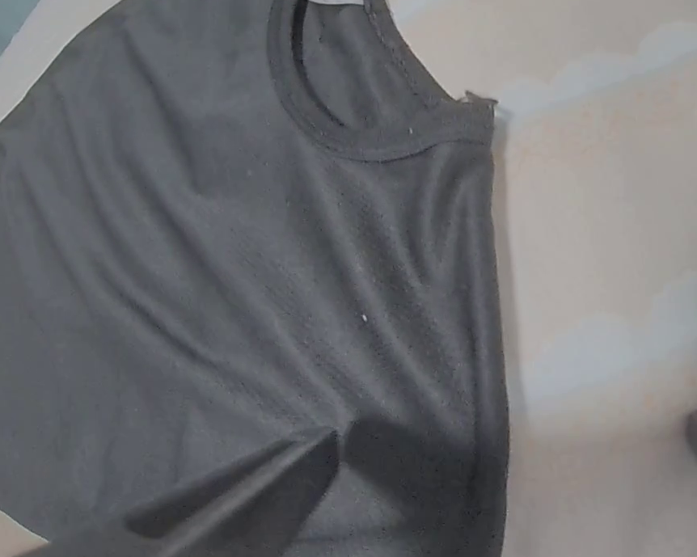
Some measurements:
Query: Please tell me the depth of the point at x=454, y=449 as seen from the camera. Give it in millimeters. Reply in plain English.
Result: In this image, the depth of the point at x=454, y=449 is roughly 98 mm.
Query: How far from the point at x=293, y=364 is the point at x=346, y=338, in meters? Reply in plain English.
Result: Measured in 3D, the distance from the point at x=346, y=338 to the point at x=293, y=364 is 0.020 m.
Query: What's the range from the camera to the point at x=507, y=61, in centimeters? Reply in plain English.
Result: In camera coordinates, the point at x=507, y=61 has a depth of 11.5 cm.
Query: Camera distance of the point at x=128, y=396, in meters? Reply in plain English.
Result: The camera is separated from the point at x=128, y=396 by 0.169 m.
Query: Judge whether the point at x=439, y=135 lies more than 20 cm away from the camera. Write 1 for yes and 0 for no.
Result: 0
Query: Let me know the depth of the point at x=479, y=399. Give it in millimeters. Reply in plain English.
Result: Relative to the camera, the point at x=479, y=399 sits at a depth of 95 mm.
